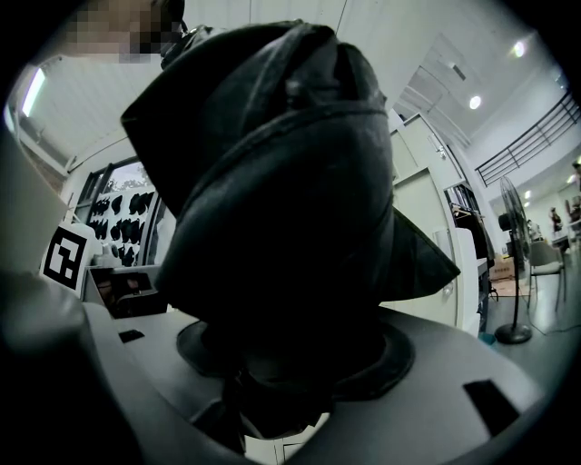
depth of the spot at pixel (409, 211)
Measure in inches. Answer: 11.0
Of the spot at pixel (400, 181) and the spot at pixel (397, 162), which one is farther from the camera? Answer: spot at pixel (397, 162)
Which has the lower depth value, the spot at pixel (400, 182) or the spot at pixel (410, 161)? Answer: spot at pixel (400, 182)
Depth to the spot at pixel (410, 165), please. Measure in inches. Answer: 18.8
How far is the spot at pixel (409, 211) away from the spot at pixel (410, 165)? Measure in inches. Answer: 16.0
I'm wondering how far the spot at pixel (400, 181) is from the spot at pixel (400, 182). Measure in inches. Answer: 0.2
